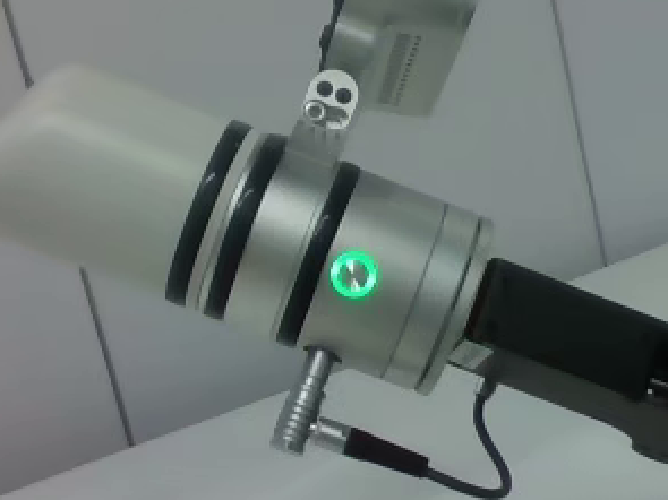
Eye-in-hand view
How much distance lies between point [315, 123] and point [381, 424], point to point?
(1) 36 centimeters
(2) 25 centimeters
(1) 36 centimeters
I'd like the distance from the camera to point [381, 168].
(1) 45 centimeters
(2) 96 centimeters
(3) 10 centimeters
(4) 21 centimeters
(2) 96 centimeters
Please estimate how far point [112, 98] lies from point [660, 150].
(1) 149 centimeters
(2) 73 centimeters
(2) 73 centimeters
